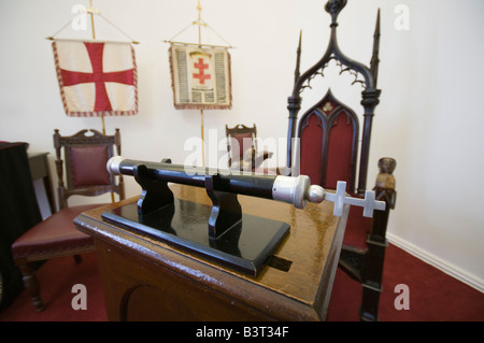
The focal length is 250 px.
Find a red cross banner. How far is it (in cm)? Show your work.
Location: (96, 77)
Edge pixels: (52, 45), (137, 103)
Size in the image = sqrt((137 - 52)^2 + (103 - 45)^2) = 103 px
Actual size: about 78.7 cm
Distance from the camera = focal length * actual size / size in the image = 250 * 78.7 / 103 = 191.0 cm
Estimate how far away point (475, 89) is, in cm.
144.2
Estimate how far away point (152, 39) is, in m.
2.225
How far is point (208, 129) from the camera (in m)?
2.625
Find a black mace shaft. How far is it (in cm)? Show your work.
Location: (222, 180)
Edge pixels: (108, 165), (323, 195)
Size in the image = sqrt((323 - 108)^2 + (195 - 165)^2) = 217 px
Actual size: about 55.6 cm
Distance from the camera = focal length * actual size / size in the image = 250 * 55.6 / 217 = 64.1 cm
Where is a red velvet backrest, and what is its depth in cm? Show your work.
Location: (329, 143)
Edge pixels: (328, 91), (330, 188)
Size in the image = sqrt((330 - 328)^2 + (188 - 91)^2) = 97 px
Actual size: about 58.1 cm
Distance from the camera = focal length * actual size / size in the image = 250 * 58.1 / 97 = 149.7 cm
